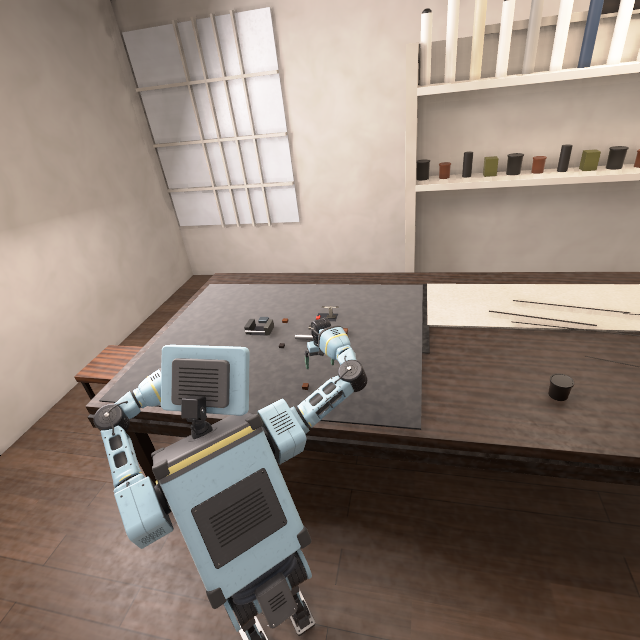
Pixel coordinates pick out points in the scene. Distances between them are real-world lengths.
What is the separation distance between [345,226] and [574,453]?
3518 mm

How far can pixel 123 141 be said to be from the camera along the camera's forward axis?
411.7 cm

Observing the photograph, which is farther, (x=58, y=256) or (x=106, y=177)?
(x=106, y=177)

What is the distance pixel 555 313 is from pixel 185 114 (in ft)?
13.308

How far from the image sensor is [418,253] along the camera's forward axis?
3.682 meters

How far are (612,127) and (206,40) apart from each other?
3.602m

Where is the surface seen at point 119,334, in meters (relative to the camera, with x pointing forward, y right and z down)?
(4.130, -2.073, 0.150)

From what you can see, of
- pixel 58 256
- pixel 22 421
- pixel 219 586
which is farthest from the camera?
pixel 58 256

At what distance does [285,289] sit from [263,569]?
2018mm

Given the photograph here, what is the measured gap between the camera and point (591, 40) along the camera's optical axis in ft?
8.399

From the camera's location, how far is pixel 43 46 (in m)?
3.228

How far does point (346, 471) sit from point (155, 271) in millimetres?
3356

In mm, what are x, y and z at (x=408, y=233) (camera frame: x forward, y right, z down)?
(3326, 737, -720)

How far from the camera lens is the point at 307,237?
188.63 inches

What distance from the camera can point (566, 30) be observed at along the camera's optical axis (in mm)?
2564

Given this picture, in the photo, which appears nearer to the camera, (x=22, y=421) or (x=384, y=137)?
(x=22, y=421)

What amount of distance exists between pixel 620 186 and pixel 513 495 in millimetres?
2470

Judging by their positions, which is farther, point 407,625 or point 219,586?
point 407,625

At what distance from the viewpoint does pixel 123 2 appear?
3881mm

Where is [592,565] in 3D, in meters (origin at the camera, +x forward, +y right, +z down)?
(1.931, 1.317, 1.187)

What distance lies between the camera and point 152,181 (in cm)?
457.6

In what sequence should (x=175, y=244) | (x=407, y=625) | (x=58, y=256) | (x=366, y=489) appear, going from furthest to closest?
1. (x=175, y=244)
2. (x=58, y=256)
3. (x=366, y=489)
4. (x=407, y=625)

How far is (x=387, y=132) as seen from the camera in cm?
399.4
